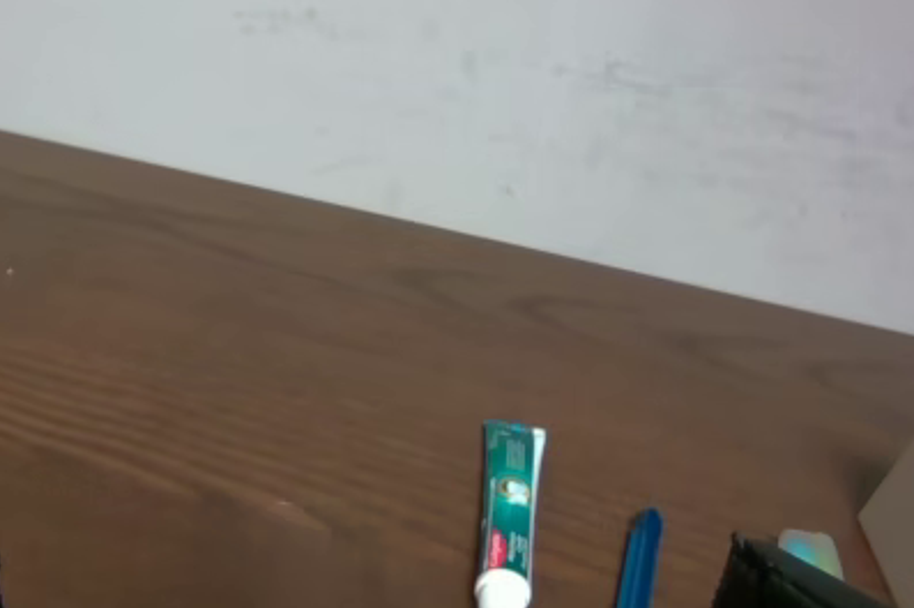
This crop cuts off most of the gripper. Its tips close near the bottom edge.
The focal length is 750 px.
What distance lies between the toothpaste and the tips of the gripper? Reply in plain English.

Distance from the claw tips to the toothpaste is estimated at 0.235 meters.

